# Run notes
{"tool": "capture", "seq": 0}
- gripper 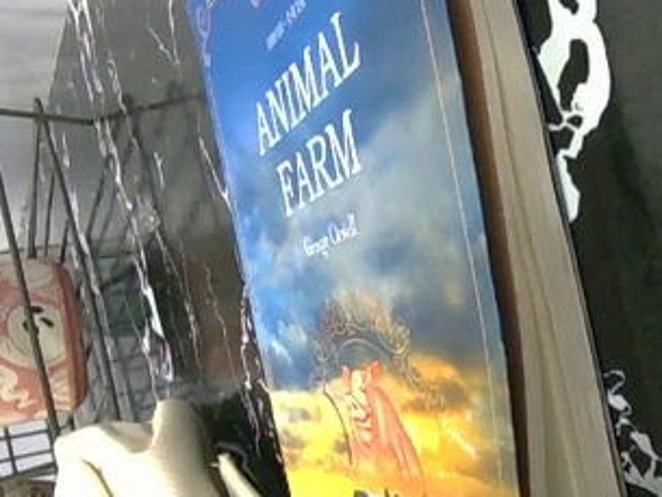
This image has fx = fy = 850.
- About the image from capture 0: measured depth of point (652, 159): 0.100 m
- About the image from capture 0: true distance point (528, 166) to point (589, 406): 0.034 m
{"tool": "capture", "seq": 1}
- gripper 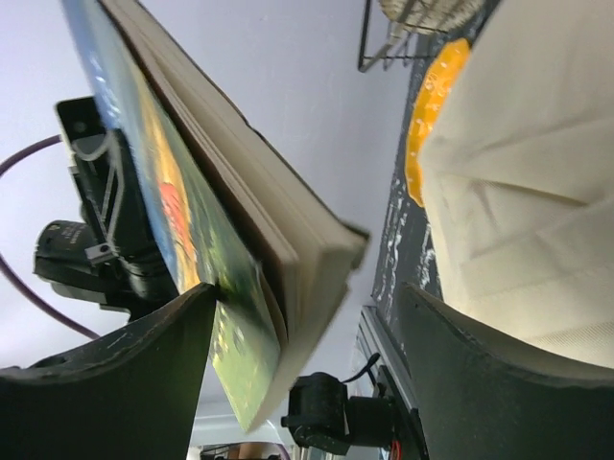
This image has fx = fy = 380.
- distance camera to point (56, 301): 0.718 m
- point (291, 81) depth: 0.680 m
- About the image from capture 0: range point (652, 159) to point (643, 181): 0.003 m
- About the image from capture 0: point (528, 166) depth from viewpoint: 0.111 m
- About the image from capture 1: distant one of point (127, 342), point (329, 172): Point (329, 172)
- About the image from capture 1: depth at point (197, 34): 0.658 m
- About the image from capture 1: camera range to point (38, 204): 0.677 m
